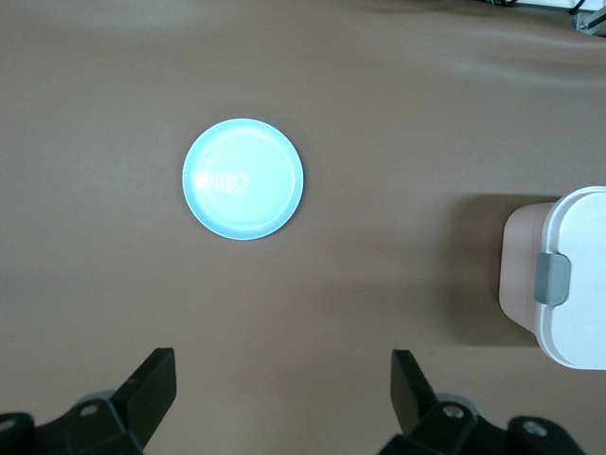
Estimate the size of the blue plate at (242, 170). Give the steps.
Physical size ≈ 18.5 cm
Opposite edges: (242, 118), (242, 239)
Size in the image = 239 - 118 = 121 px
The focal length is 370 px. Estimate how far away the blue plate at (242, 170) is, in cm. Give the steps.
Depth = focal length · physical size / size in the image = 370 · 18.5 / 121 = 56.6 cm
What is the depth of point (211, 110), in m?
0.572
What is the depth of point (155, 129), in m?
0.569
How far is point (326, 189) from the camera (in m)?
0.591
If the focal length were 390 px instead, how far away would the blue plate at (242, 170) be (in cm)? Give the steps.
Depth = focal length · physical size / size in the image = 390 · 18.5 / 121 = 59.6 cm
